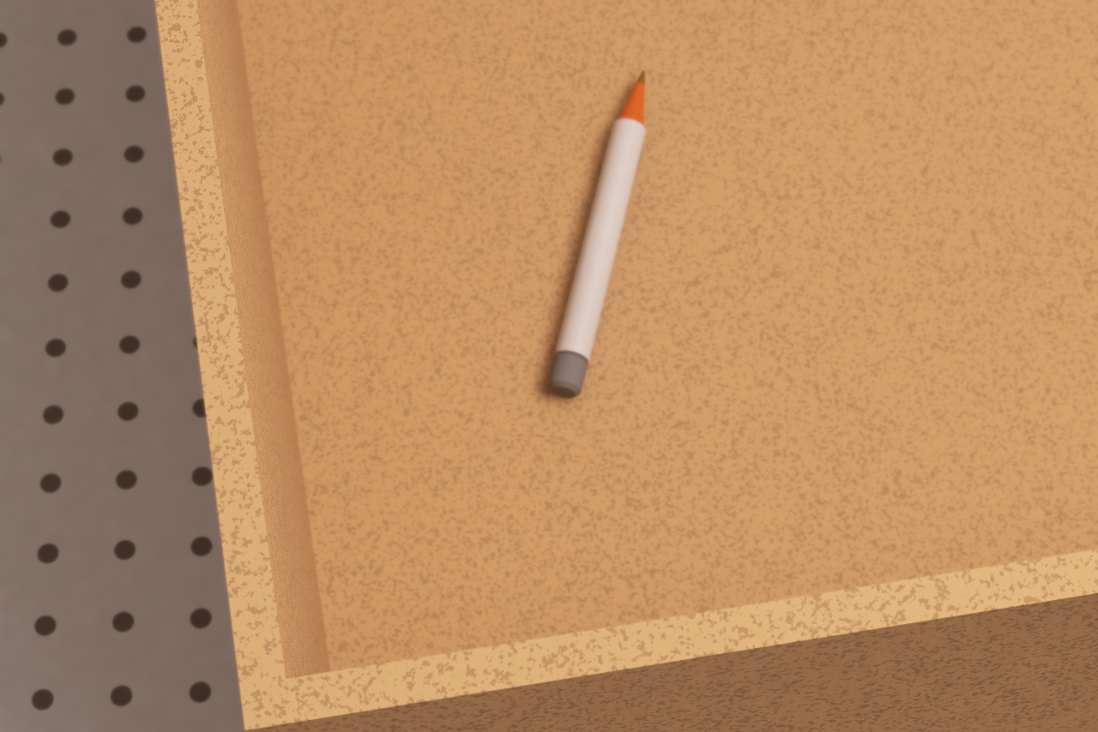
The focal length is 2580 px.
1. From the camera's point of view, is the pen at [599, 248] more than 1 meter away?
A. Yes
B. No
B. No
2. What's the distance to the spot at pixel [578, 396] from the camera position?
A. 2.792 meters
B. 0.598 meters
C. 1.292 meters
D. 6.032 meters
B. 0.598 meters
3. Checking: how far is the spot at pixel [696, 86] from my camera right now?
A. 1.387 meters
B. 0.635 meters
B. 0.635 meters
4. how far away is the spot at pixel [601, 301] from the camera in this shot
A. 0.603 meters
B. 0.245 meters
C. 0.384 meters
A. 0.603 meters
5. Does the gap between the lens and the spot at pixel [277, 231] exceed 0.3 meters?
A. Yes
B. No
A. Yes
